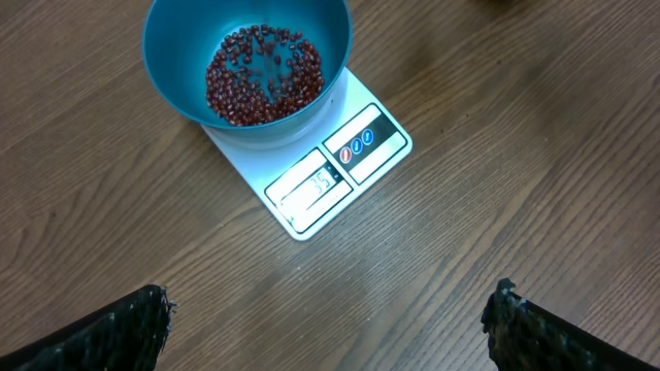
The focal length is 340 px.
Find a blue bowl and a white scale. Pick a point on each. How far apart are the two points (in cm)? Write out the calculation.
Blue bowl: pixel (189, 25), depth ≈ 30.6 cm
White scale: pixel (307, 169), depth ≈ 32.5 cm
Gap in the image plane ≈ 17.1 cm
Depth gap = 32.5 - 30.6 = 1.9 cm
Total distance = √(gap in the image plane² + depth gap²) = √(17.1² + 1.9²) = 17.2 cm
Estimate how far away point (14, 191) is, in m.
0.35
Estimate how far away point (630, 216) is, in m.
0.33
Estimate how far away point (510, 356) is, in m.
0.09
